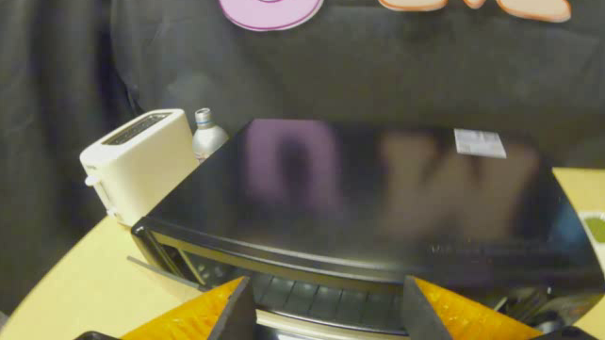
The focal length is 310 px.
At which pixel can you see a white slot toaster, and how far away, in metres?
[139,161], 0.477 metres

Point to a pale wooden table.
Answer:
[83,292]

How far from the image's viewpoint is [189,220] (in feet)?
0.690

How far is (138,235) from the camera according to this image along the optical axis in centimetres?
20.7

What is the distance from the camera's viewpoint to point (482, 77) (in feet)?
1.634

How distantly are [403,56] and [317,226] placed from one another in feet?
1.611

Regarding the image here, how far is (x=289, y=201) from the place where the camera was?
0.221 metres

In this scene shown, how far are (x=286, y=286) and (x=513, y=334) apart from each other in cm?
28.3

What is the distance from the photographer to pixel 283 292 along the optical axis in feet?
1.059

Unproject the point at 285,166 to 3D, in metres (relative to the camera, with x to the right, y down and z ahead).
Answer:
(-0.015, -0.004, 0.263)

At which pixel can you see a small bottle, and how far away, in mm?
(207,133), 485 mm

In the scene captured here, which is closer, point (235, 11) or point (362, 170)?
point (362, 170)

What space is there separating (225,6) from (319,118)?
0.382 meters

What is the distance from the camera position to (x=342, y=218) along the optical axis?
0.648 ft

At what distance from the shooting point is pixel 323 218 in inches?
7.90

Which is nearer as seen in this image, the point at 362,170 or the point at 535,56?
the point at 362,170

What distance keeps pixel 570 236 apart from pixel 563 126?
0.508 m

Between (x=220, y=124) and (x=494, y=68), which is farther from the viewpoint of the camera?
(x=220, y=124)

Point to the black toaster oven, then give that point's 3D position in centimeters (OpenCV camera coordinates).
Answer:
[375, 189], at (5.3, 1.7, 22.1)

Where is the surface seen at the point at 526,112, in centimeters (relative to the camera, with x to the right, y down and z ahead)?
(44.4, -13.2, 49.1)

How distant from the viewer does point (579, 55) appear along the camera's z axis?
1.209 feet
